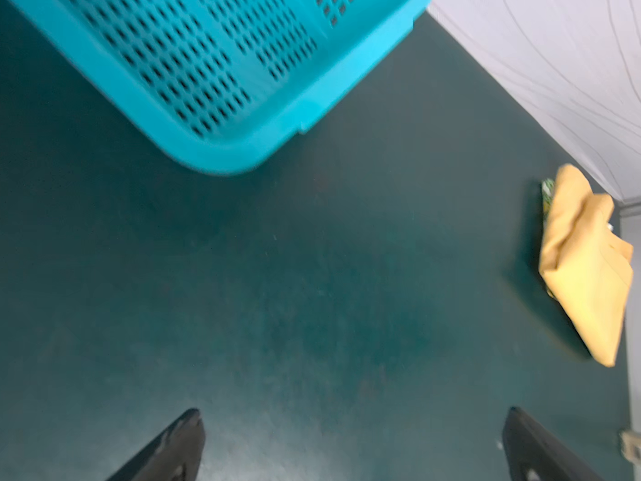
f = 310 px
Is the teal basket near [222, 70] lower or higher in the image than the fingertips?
The teal basket near [222, 70] is higher in the image.
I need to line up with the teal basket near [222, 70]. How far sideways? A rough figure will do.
To line the gripper up with the teal basket near [222, 70], it needs to move 10 centimeters left.
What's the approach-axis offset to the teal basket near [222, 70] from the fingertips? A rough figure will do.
The approach-axis offset between the TCP and the teal basket near [222, 70] is 23 centimeters.
